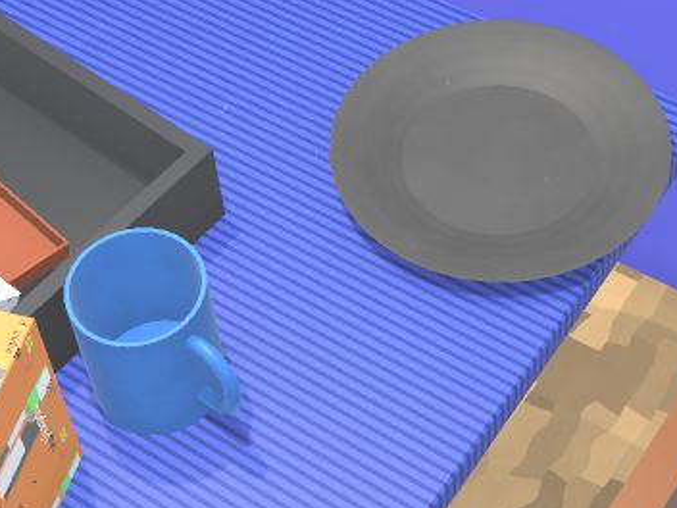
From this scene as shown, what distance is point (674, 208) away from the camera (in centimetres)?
178.8

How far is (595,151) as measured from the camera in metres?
1.226

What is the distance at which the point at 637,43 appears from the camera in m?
1.630

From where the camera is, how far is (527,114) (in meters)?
1.251

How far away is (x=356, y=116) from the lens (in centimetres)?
124.3

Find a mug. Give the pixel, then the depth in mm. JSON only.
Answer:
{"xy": [145, 304], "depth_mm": 1146}

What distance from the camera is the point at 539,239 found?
117.9 centimetres

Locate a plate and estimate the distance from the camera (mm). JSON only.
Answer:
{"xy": [501, 151], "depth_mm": 1232}

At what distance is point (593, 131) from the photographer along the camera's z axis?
1.236 m

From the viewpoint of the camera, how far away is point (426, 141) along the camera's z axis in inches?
48.89
